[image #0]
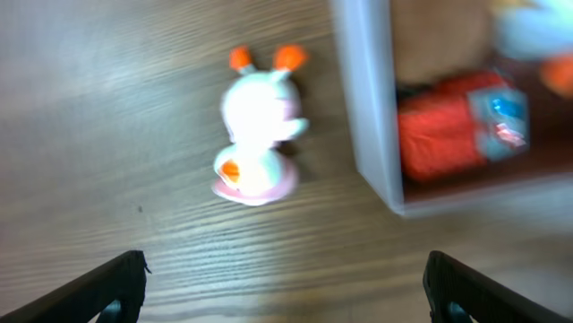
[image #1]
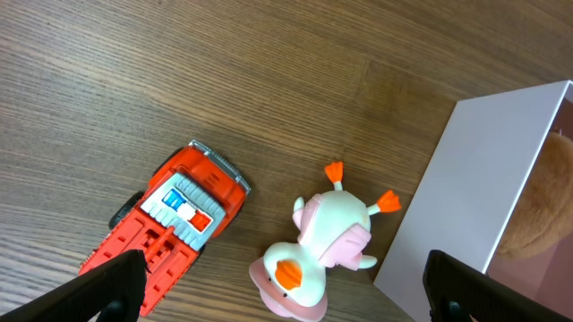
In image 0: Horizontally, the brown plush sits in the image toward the right.
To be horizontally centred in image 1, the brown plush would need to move left.
